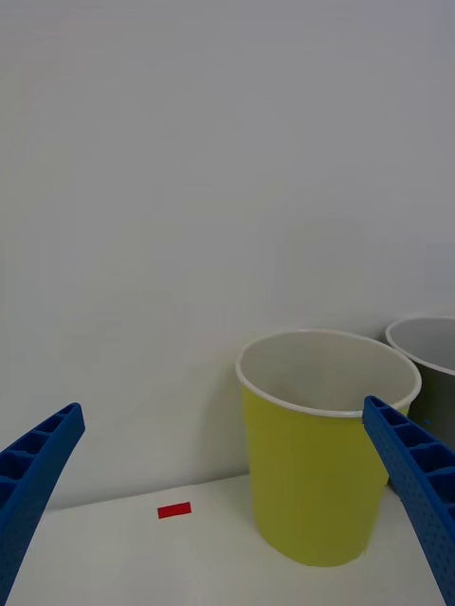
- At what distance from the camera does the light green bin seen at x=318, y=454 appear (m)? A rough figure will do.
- Around 0.37 meters.
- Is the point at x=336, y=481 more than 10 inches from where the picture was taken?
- Yep
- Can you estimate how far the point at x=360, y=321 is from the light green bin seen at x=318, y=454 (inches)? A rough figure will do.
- Around 10 inches.
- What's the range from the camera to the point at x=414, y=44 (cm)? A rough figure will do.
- About 45 centimeters.
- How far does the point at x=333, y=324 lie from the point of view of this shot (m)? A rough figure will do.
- 0.54 meters.
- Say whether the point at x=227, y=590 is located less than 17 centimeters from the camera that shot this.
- Nope
